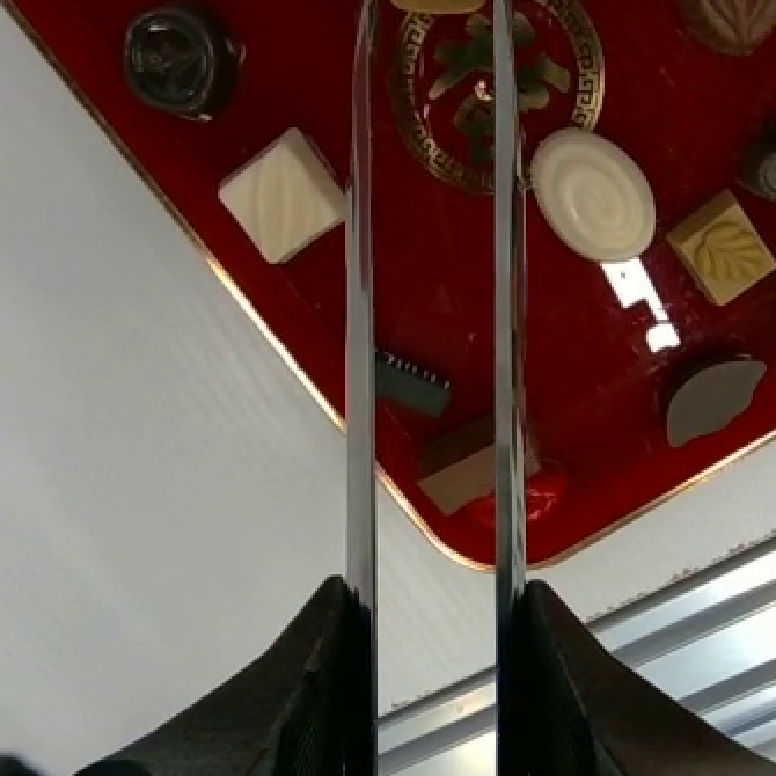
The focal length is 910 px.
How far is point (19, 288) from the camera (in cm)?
26.2
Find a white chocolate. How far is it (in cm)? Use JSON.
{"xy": [286, 200], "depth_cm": 23.2}
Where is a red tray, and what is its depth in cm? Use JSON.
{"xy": [682, 107], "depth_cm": 23.2}
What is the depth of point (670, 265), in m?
0.249
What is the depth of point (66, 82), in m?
0.219
